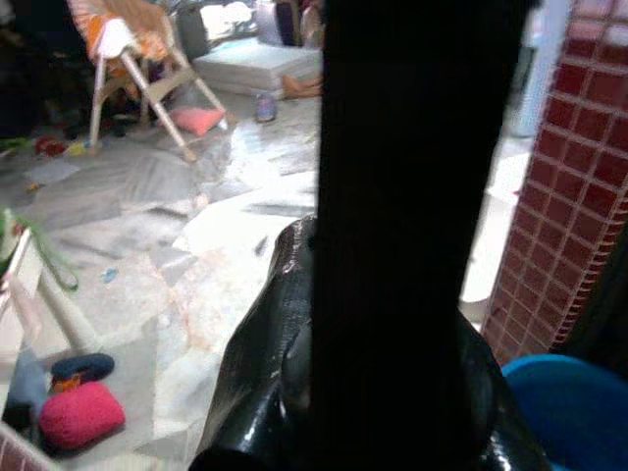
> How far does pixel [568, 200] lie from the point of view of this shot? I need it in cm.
60.7 cm.
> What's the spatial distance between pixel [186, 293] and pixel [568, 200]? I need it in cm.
100.2 cm.
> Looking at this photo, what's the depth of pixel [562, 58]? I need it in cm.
56.4 cm.
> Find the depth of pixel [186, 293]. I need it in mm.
1195 mm.
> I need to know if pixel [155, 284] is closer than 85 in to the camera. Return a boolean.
True
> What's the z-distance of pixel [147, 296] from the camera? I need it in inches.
47.0 in.
